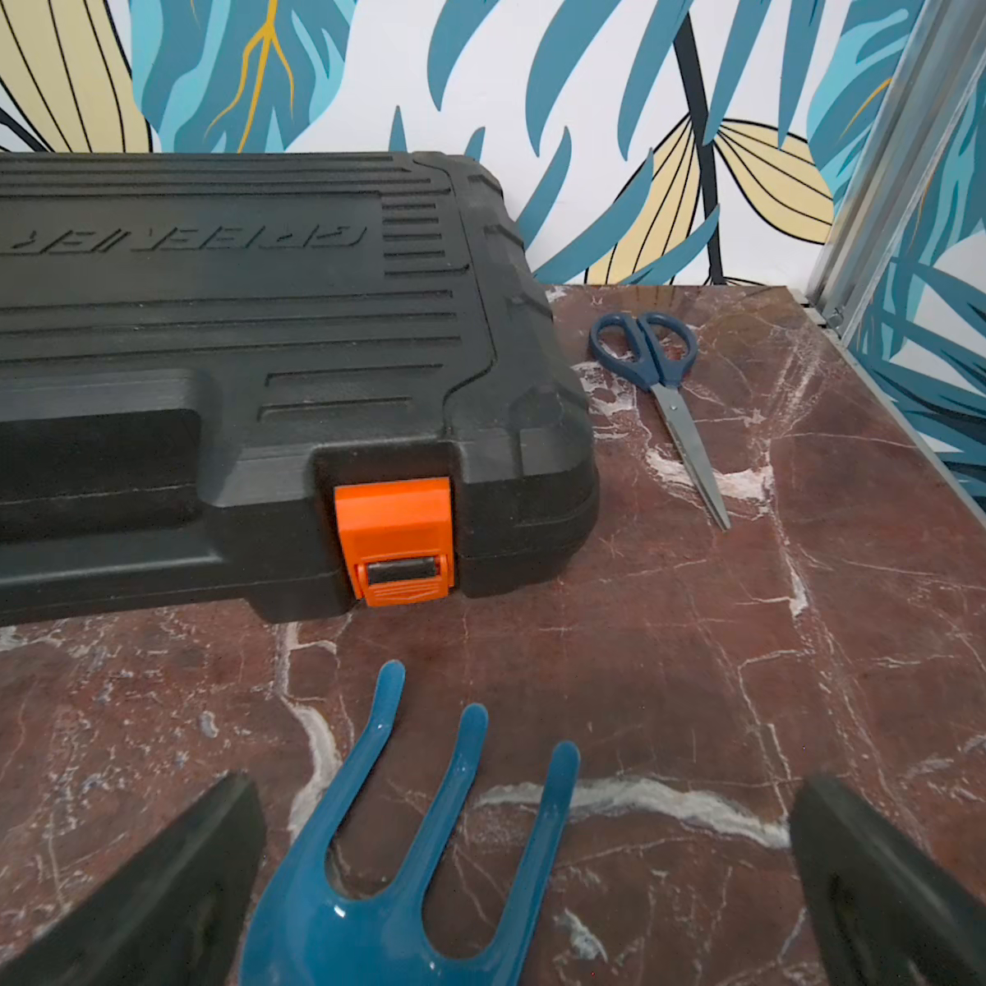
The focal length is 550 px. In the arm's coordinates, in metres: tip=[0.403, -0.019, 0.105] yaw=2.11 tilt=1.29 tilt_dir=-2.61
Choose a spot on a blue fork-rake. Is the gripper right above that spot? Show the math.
Blue fork-rake: at (322, 936)
Going straight down, the gripper lands at: (510, 926)
Error right in the picture ≈ -0.051 m
Error up in the picture ≈ -0.003 m
Picture right, in the arm's axes = (cos(yaw), sin(yaw)) = (cos(2.11), sin(2.11)) = (-0.513, 0.858)
Picture up, in the arm's axes = (-sin(yaw), cos(yaw)) = (-0.858, -0.513)
Move = error right × picture right + error up × picture up = -0.051 × (-0.513, 0.858) + (-0.003) × (-0.858, -0.513) = (0.029, -0.042) m
Target = tip + move = (0.403, -0.019) + (0.029, -0.042) = (0.432, -0.061) m
Length of the move = √(0.029² + (-0.042)²) = 0.051 m
Lined up (within 0.02 m)? 0.051 ≥ 0.02, so no
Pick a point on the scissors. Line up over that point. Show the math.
Scissors: at (651, 371)
Going straight down, the gripper lands at: (510, 926)
Error right in the picture ≈ 0.075 m
Error up in the picture ≈ 0.250 m
Picture right, in the arm's axes = (cos(yaw), sin(yaw)) = (cos(2.11), sin(2.11)) = (-0.513, 0.858)
Picture up, in the arm's axes = (-sin(yaw), cos(yaw)) = (-0.858, -0.513)
Move = error right × picture right + error up × picture up = 0.075 × (-0.513, 0.858) + 0.250 × (-0.858, -0.513) = (-0.253, -0.064) m
Target = tip + move = (0.403, -0.019) + (-0.253, -0.064) = (0.150, -0.083) m
Length of the move = √((-0.253)² + (-0.064)²) = 0.261 m
Lined up before moving (within 0.02 m)? 0.261 ≥ 0.02, so no
